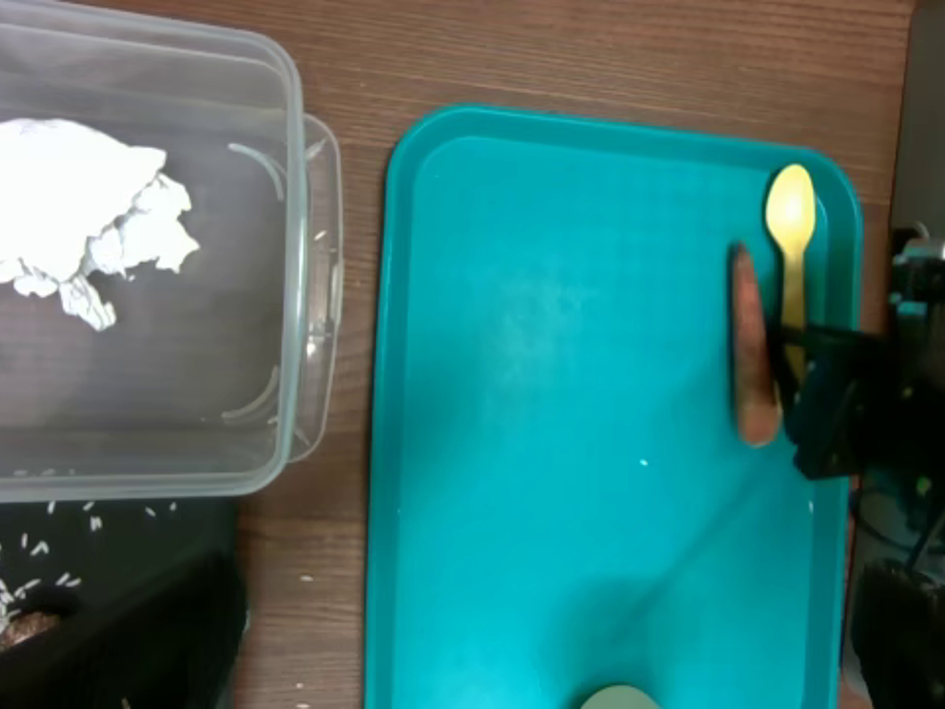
How far ahead of your fingertips is the teal tray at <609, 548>, counting only the way the gripper faces? Reply in plain English. -> Along the gripper's pointing direction, the teal tray lies ahead of the fingertips by 23.3 cm.
How far ahead of your fingertips is the yellow spoon at <792, 195>, counting only the way the gripper faces? Reply in plain English. -> Along the gripper's pointing direction, the yellow spoon at <792, 195> lies ahead of the fingertips by 33.8 cm.
How far does the yellow spoon at <792, 195> sit to either side of the jaws? Reply in plain English. -> Centering the tool tip on the yellow spoon at <792, 195> calls for a sideways translation of 15.3 cm right.
left or right of the gripper, the teal tray? Reply in plain English. -> To reach the teal tray, the hand has to go right.
